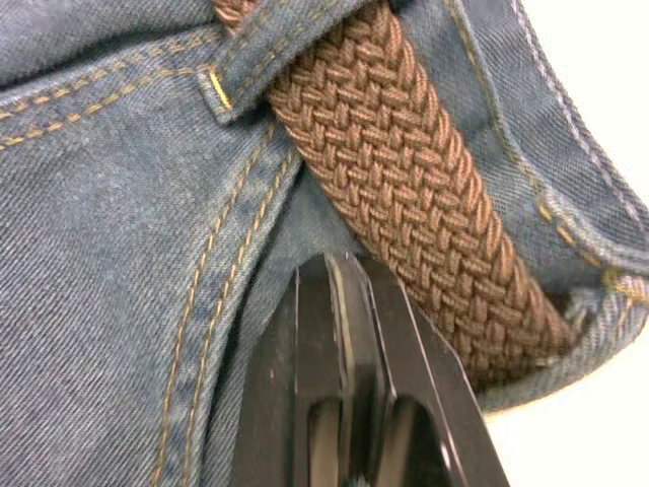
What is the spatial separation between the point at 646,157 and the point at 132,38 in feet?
0.395

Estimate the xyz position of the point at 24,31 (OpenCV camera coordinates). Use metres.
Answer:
(-0.061, -0.043, 0.080)

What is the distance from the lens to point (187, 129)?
0.295 ft

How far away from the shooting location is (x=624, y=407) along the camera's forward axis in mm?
90

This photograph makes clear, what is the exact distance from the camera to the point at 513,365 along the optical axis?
8.1cm

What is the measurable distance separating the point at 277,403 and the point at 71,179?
0.214 feet

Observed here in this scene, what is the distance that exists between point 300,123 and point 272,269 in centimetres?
3.2

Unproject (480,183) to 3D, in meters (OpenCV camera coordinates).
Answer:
(0.032, -0.012, 0.081)

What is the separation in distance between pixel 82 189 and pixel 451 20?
0.088 metres

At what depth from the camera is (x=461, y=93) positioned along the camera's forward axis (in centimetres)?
8.8

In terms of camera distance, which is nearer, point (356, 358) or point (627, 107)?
point (356, 358)

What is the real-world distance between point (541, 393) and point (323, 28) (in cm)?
8.3

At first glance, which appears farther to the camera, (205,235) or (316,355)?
(205,235)

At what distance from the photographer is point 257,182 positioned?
0.090 meters

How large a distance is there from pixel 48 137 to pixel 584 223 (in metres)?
0.114

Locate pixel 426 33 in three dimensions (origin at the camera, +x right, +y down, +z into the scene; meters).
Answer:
(0.022, -0.046, 0.086)

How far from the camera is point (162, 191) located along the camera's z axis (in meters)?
0.088

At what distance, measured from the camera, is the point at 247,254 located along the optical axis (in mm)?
88

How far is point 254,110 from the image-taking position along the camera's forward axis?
0.295ft

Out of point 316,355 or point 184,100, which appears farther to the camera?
point 184,100

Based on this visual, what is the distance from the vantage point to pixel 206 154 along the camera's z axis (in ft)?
0.296
